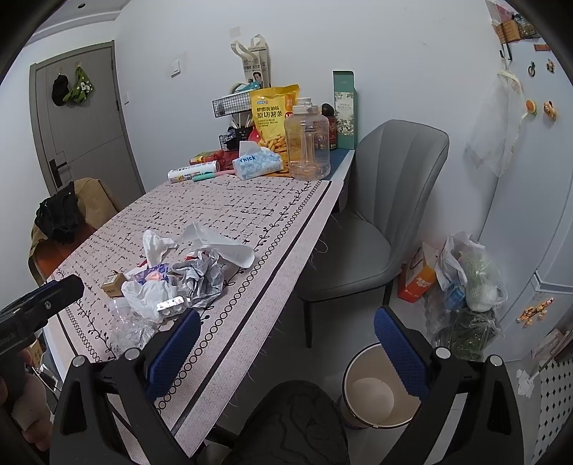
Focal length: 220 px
[request] distance from camera to the spot at column 340, row 342 (centimetres)? Number only.
[reply] 93.7
[request] So how far away from us is the spot at column 154, row 248 in this picture (centimetres)? Number only.
[reply] 34.9
[request] Tell me the distance from the viewpoint to the spot at column 260, row 196. (in centimetres) Number only.
[reply] 52.7
[request] Given 29 cm, is the spot at column 346, row 62 nearer the camera than that? Write 1 for yes and 0 for no.
[reply] 0
[request] Which of the two, the spot at column 209, row 228 or the spot at column 335, row 279, is further from the camera?
[reply] spot at column 335, row 279
[request] Quick one: depth of the spot at column 296, row 422 (centimetres)? Number only.
[reply] 26.6
